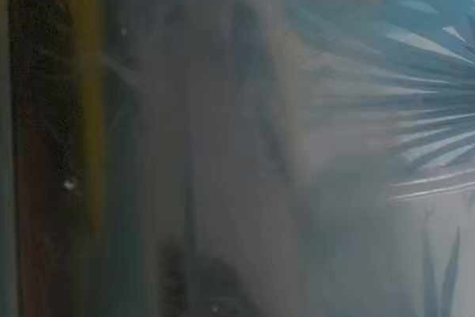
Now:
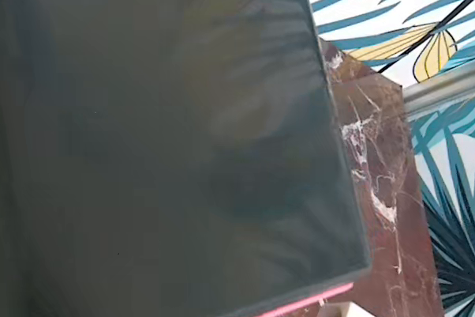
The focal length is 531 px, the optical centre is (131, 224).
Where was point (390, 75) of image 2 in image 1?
hidden
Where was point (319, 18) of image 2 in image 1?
hidden
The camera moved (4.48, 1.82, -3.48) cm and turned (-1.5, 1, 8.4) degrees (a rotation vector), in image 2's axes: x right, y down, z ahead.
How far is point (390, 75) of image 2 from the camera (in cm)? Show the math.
Match in image 1: hidden, so can't triangulate
Estimated depth ≈ 76.8 cm
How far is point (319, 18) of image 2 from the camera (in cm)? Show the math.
Match in image 1: hidden, so can't triangulate
Estimated depth ≈ 62.2 cm
